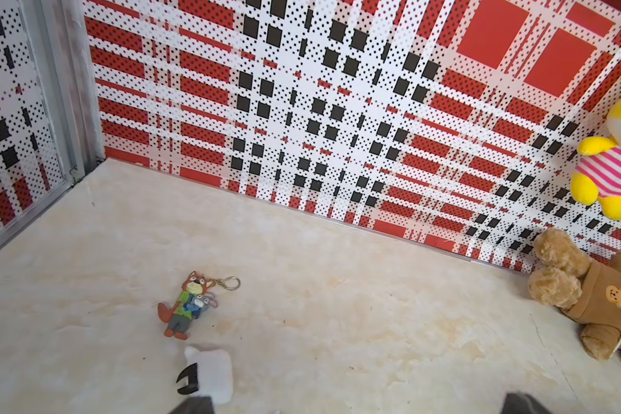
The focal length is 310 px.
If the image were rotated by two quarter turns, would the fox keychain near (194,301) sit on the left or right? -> right
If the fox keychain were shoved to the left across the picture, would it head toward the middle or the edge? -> the edge
